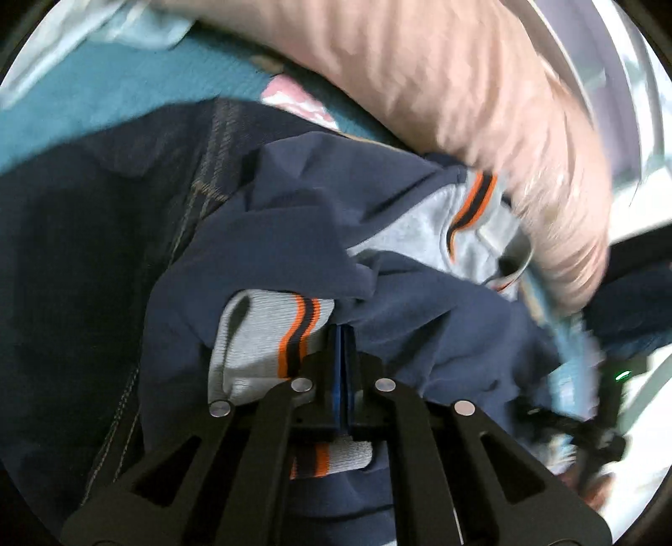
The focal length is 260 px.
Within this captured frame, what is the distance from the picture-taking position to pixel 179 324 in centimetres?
8.2

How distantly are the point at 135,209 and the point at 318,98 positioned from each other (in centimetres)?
19.2

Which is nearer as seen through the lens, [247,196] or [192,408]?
[192,408]

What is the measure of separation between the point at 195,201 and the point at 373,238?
0.092m

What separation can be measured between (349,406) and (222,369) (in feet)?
0.158

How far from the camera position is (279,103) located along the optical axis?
0.566ft

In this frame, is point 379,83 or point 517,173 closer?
point 379,83

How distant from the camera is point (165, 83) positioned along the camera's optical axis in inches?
4.63

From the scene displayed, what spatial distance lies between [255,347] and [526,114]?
0.278 metres

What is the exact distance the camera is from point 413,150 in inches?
9.15

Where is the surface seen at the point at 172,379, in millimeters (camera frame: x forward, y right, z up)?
(75, -60, -39)

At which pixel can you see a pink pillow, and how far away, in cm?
(462, 84), 14.3 cm

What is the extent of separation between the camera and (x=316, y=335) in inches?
4.22

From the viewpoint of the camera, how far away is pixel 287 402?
6.7 centimetres

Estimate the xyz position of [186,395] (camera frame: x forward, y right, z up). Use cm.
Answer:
(7.6, -5.5, -4.5)

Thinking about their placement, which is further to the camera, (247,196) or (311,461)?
(247,196)

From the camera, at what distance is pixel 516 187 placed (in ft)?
0.698

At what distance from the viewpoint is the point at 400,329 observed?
0.429 ft
